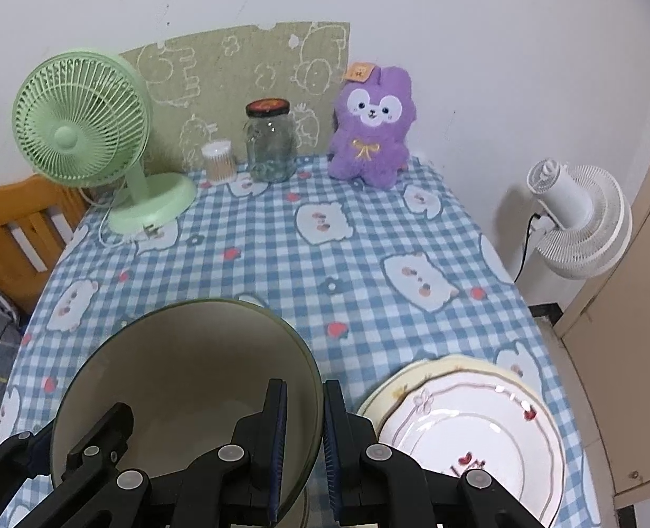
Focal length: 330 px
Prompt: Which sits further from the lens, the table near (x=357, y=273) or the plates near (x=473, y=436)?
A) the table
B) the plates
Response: A

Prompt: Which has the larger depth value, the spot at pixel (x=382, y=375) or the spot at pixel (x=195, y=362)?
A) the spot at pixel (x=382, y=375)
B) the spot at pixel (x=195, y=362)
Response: A

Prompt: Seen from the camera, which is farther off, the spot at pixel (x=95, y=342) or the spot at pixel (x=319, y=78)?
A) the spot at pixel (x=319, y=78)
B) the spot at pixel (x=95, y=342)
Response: A

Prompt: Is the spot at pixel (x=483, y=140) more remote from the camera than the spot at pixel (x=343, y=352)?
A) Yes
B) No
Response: A

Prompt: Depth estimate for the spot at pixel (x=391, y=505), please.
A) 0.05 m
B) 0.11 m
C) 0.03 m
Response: A

